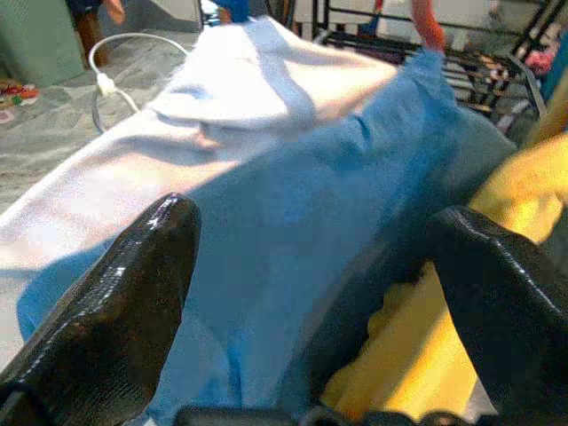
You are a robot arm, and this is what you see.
[INFO] distance camera to the surface at x=191, y=208: 3.6 in
[INFO] the surface at x=462, y=317 depth estimate: 3.4 in
[INFO] camera range to the surface at x=502, y=251: 2.9 in
[INFO] the surface at x=125, y=365 range from camera: 2.5 in
[INFO] the surface at x=164, y=342 distance from lens: 3.0 in
[INFO] viewer distance to the surface at x=536, y=249: 2.9 in
[INFO] the surface at x=554, y=345 depth value: 2.4 in
